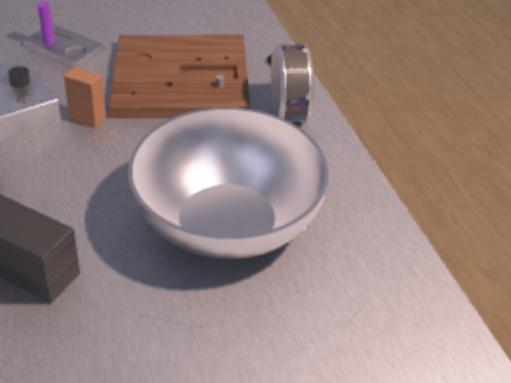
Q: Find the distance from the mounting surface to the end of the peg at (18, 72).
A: Approximately 1.3 centimetres
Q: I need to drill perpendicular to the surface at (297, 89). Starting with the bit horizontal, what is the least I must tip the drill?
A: Approximately 26 deg
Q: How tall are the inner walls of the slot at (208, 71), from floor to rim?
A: Approximately 0.8 centimetres
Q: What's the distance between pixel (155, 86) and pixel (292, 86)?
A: Approximately 17.1 centimetres
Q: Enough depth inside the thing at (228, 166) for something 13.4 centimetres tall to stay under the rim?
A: No
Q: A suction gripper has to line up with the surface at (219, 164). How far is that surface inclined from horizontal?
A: Approximately 43 deg
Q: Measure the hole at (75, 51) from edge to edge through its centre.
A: Approximately 2.6 centimetres
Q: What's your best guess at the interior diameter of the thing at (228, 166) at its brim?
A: Approximately 17.4 centimetres
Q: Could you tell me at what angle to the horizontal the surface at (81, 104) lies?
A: Approximately 90 deg
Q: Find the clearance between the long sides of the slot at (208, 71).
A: Approximately 2.9 centimetres
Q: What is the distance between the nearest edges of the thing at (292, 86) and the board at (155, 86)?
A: Approximately 2.5 centimetres
